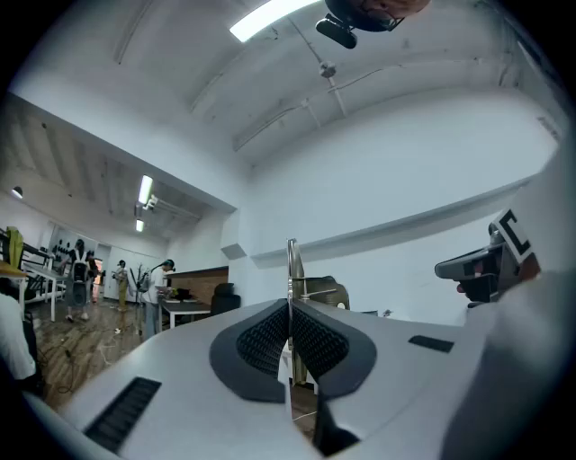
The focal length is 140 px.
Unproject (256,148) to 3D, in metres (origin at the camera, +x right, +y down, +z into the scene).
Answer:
(-0.496, -1.388, 2.034)

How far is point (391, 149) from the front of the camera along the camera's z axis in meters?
1.001

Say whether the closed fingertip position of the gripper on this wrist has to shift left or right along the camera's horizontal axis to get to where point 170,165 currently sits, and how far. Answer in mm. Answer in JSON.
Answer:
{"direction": "left", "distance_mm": 1283}

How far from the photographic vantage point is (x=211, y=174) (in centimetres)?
157.9

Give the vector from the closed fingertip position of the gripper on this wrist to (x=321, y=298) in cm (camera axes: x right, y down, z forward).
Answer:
(2.5, 1.1, 1.0)

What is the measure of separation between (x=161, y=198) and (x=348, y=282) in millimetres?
4773

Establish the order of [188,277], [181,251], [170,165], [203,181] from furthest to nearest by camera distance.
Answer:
[181,251]
[188,277]
[203,181]
[170,165]

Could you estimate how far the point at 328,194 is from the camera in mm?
1276

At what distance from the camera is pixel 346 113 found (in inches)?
55.35

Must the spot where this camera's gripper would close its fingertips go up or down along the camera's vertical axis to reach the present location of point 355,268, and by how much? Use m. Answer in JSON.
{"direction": "down", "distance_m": 0.268}

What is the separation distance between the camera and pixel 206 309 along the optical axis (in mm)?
1837

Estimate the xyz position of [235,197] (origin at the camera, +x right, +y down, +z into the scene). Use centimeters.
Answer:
(-74.3, -49.7, 186.3)

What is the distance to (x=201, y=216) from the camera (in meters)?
3.367

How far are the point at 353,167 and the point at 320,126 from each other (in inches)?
39.85

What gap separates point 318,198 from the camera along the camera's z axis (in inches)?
52.53

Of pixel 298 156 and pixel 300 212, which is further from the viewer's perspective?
pixel 298 156

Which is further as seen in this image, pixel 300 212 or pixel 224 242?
pixel 224 242

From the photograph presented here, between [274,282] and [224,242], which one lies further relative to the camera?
[224,242]

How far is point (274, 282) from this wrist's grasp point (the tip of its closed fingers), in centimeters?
152.0

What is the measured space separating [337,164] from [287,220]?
813mm

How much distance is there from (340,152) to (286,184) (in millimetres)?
752

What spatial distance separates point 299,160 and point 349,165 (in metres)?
0.714

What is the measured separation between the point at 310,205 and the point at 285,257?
647 mm

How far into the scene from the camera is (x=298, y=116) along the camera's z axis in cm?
155.6

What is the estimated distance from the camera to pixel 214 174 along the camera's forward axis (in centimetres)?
162.5

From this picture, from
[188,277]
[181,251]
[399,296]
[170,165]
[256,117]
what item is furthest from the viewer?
[181,251]

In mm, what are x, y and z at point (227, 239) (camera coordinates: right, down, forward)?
(-809, 110, 1758)
